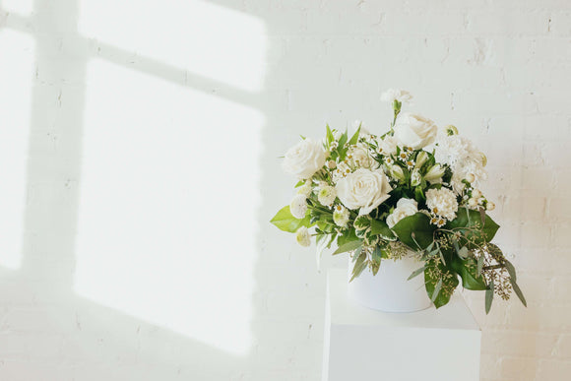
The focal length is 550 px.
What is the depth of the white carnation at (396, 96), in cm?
131.6
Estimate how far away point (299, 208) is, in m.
1.29
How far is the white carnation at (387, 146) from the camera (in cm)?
125.4
